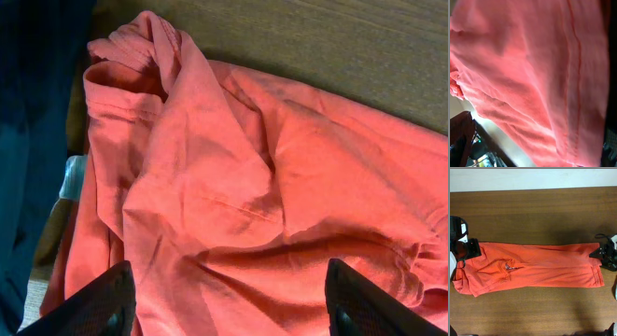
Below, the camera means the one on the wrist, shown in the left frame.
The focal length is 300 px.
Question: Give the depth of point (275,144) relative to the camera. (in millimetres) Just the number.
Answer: 209

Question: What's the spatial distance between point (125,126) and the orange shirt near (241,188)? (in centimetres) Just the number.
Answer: 9

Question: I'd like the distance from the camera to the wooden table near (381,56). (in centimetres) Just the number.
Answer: 22

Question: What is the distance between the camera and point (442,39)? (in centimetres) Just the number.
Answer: 23

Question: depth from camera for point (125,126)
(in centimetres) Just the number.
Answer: 21

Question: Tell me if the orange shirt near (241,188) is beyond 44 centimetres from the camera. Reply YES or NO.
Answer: NO

